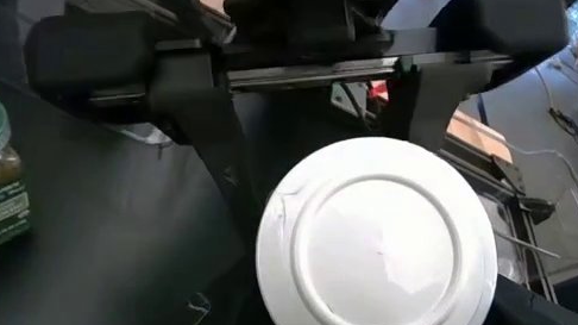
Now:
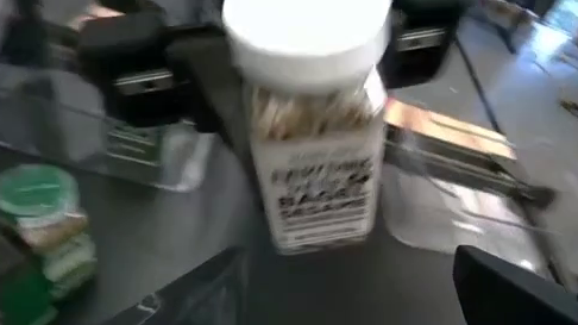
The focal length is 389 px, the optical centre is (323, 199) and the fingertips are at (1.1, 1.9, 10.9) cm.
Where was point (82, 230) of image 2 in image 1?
[14, 179]
